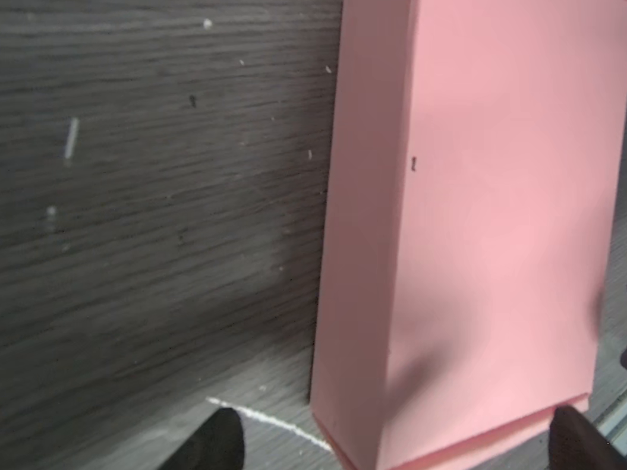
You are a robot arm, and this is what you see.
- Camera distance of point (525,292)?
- 119 millimetres
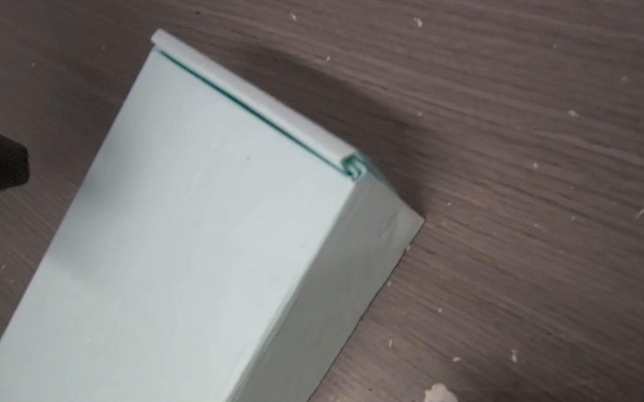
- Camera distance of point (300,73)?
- 178 millimetres
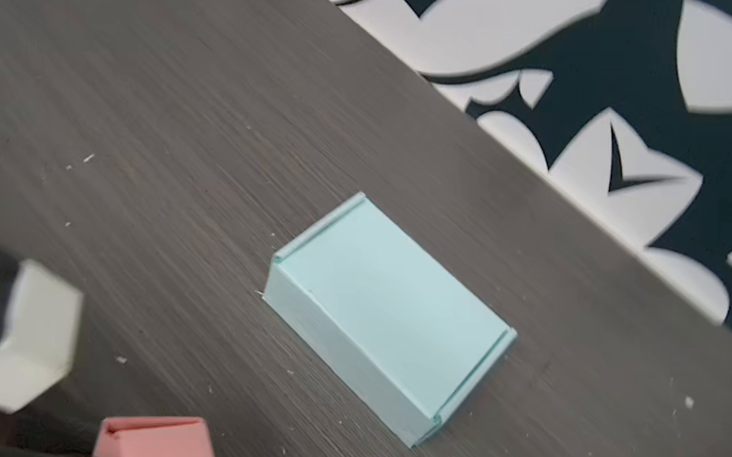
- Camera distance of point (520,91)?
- 608 millimetres
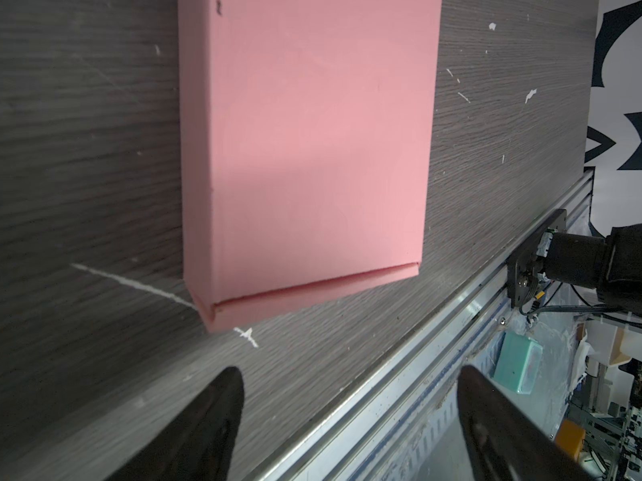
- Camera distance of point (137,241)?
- 107 millimetres
